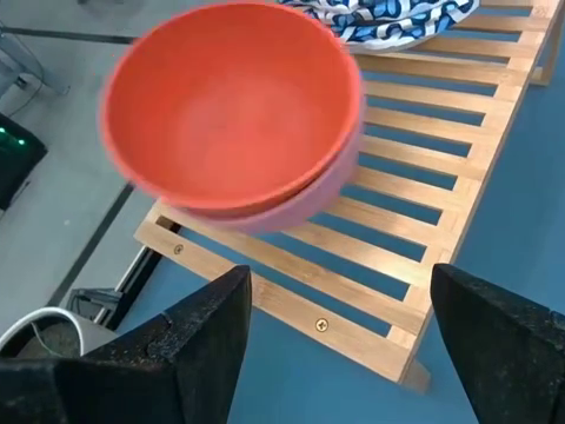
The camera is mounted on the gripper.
<question>Is it pixel <359, 376> or the shelf @ <432, 236> that's closer to the camera? Reply in plain English.</question>
<answer>That would be the shelf @ <432, 236>.</answer>
